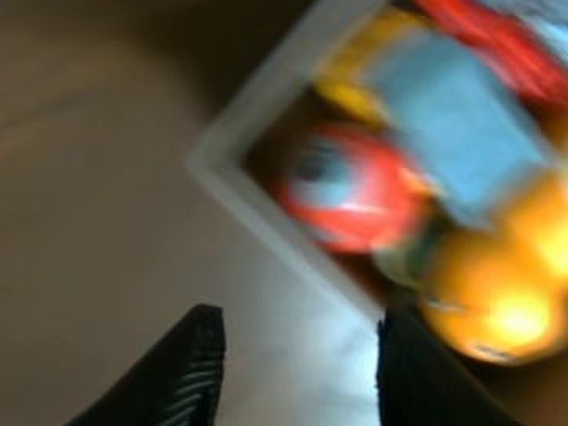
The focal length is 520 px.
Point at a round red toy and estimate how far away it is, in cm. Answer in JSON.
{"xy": [348, 190], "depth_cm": 21.8}
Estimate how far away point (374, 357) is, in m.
0.291
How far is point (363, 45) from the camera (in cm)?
22.9
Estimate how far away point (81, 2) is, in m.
0.282
